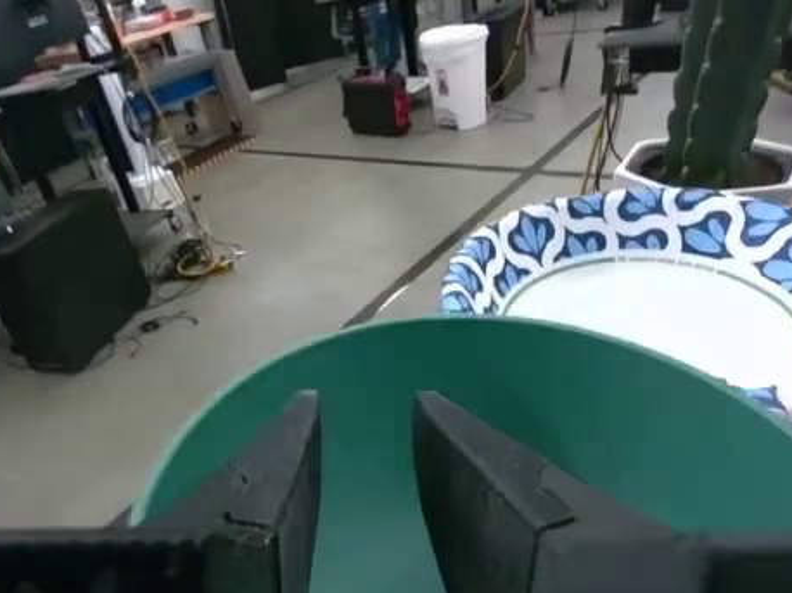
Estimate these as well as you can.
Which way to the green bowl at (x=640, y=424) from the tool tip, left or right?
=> right
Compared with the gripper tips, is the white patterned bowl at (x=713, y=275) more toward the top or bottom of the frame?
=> top
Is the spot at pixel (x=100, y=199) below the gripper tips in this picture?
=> no
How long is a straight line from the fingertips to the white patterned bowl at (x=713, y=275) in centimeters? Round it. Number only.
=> 26
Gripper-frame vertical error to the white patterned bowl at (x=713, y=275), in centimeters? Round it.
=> down 2
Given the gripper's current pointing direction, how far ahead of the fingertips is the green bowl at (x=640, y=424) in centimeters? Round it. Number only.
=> 4
